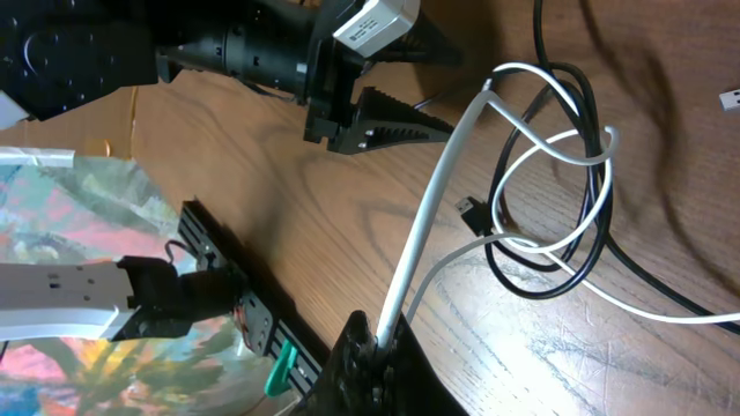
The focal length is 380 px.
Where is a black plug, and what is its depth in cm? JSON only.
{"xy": [474, 209], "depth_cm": 28.8}
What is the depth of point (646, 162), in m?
0.218
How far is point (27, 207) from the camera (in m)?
0.786
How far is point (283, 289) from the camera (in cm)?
46.8
